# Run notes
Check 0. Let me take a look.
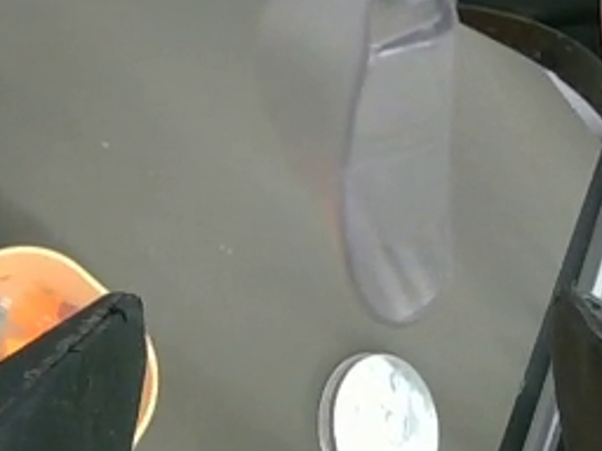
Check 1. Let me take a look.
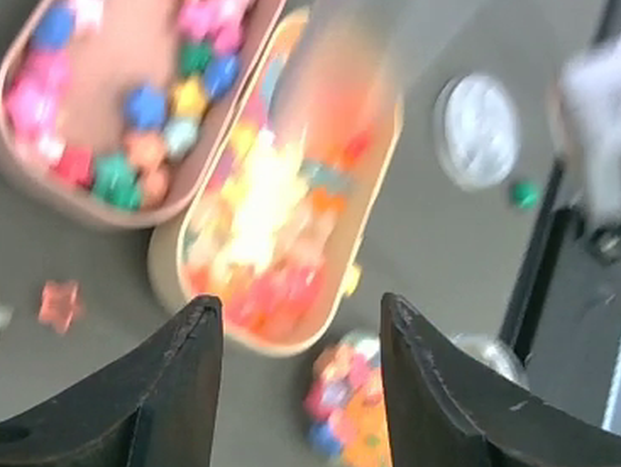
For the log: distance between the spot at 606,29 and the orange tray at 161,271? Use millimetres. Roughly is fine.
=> About 560 millimetres
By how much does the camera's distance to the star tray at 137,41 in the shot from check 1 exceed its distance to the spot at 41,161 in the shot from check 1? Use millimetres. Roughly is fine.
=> About 56 millimetres
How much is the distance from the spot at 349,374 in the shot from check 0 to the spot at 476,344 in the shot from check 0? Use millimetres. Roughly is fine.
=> About 129 millimetres
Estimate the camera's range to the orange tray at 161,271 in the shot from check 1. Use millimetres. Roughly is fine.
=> About 323 millimetres
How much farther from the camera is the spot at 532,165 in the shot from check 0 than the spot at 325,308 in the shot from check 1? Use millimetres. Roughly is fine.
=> 352 millimetres
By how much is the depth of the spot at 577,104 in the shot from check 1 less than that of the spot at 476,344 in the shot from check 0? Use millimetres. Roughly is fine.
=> 476 millimetres
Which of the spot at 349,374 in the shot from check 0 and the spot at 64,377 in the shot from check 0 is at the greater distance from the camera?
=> The spot at 349,374 in the shot from check 0
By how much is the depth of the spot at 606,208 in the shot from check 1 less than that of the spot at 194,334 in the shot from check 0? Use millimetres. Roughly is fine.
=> 325 millimetres
